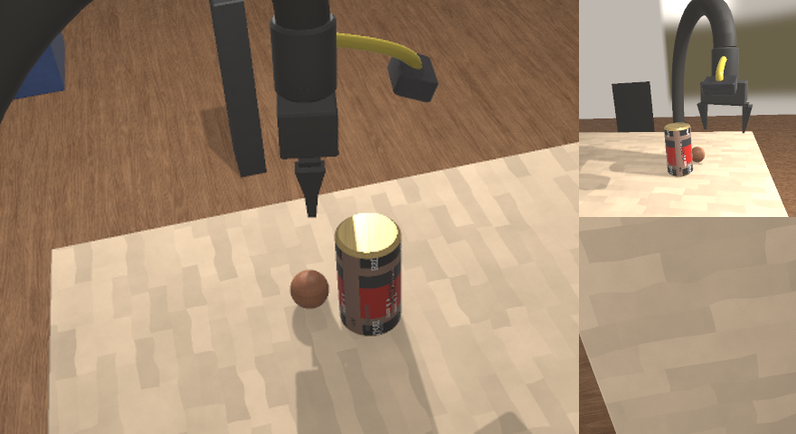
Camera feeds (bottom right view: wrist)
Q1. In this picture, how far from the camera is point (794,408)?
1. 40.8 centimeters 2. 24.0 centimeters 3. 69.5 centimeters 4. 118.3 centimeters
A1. 2

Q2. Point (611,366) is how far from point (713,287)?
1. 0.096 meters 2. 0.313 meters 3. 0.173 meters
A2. 1

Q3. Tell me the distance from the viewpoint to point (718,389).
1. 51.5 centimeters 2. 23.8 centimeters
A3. 2

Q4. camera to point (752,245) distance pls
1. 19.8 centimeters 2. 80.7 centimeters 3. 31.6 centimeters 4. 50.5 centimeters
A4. 1

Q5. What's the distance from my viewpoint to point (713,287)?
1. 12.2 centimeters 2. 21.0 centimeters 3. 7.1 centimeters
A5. 2

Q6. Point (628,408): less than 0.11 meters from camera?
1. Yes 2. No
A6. 2

